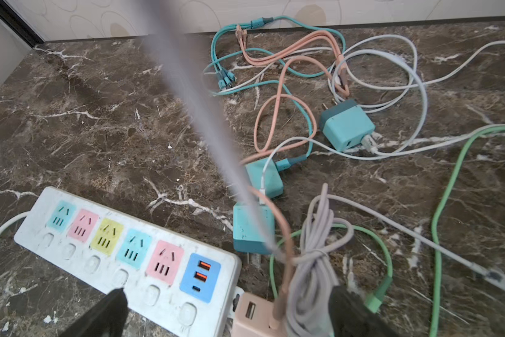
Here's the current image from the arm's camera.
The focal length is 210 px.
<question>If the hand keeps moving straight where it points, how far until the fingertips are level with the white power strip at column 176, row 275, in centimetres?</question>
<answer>The white power strip at column 176, row 275: 8cm.</answer>
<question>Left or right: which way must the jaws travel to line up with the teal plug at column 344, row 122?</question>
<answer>Right!</answer>
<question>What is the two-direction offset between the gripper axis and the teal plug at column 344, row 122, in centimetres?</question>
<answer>Move the gripper 13cm right and 4cm up.</answer>
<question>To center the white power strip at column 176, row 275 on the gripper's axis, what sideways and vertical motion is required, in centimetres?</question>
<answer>The gripper should go 5cm left and 8cm down.</answer>
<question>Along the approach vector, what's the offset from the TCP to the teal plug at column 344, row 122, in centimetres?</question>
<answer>17cm or so.</answer>
